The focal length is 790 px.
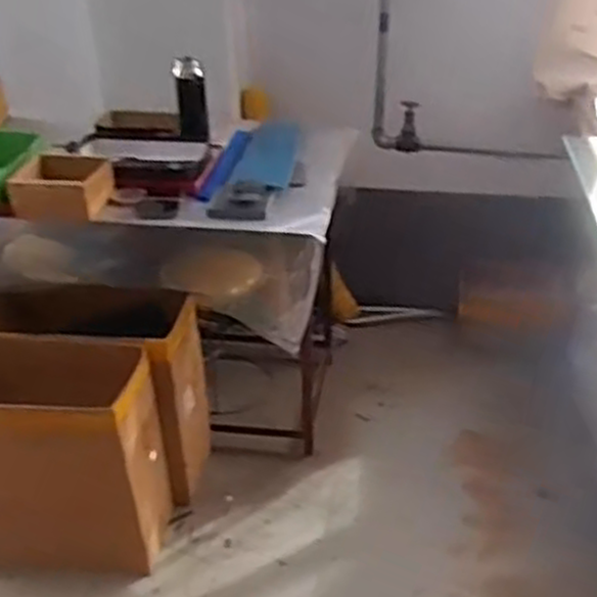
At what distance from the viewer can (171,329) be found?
184.3 cm

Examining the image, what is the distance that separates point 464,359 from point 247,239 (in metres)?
0.768

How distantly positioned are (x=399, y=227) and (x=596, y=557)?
4.240 feet

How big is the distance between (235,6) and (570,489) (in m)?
1.593

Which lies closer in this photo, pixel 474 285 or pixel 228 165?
pixel 228 165

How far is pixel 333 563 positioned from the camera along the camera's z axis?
1826mm

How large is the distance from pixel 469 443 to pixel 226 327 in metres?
0.852

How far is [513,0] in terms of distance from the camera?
230.4cm

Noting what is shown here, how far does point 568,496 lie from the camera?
1.859 metres

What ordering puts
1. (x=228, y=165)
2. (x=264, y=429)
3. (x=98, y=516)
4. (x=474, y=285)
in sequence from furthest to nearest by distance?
1. (x=474, y=285)
2. (x=264, y=429)
3. (x=228, y=165)
4. (x=98, y=516)

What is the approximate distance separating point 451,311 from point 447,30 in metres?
0.855

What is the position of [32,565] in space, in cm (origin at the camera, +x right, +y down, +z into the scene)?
(-62.0, 62.4, 180.4)

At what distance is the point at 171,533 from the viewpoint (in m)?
1.957

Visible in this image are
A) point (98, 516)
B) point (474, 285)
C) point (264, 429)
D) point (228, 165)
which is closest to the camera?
point (98, 516)

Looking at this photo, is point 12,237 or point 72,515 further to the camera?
point 12,237

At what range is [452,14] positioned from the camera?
233.5cm

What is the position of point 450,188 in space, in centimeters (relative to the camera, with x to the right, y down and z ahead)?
(47.8, -32.6, 254.6)

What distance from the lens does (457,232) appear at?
2.621 meters

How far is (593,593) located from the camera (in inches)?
64.81

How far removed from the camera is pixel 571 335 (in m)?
2.274

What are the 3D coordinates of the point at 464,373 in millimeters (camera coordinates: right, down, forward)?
(521, 238, 2437)

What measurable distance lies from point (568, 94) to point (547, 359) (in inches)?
29.05
